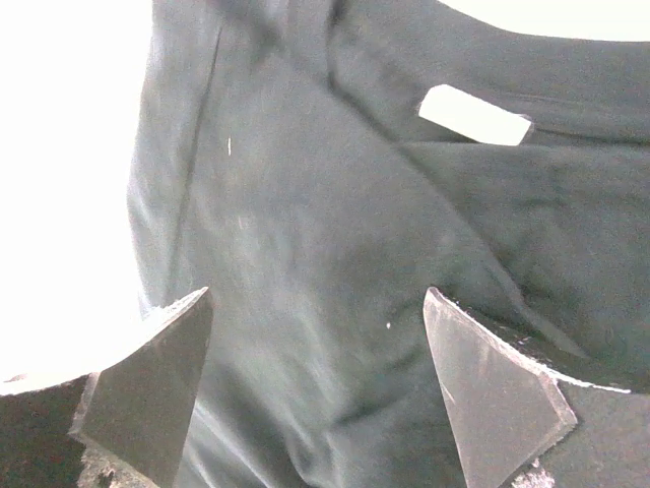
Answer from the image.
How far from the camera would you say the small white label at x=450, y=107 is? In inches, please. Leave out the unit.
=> 5.5
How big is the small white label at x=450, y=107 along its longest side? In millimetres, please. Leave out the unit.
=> 37
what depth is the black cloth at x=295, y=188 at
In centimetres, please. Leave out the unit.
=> 17.6
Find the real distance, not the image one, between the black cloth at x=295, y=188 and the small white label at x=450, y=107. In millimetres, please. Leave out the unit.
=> 72
